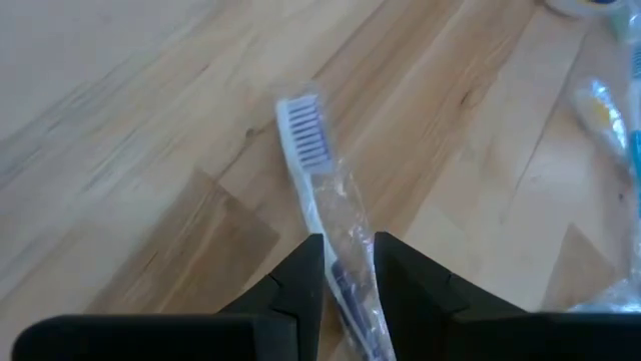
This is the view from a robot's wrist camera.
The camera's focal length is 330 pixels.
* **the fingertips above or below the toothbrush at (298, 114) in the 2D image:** below
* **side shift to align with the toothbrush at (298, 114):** 0.020 meters left
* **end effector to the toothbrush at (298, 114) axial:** 0.039 meters
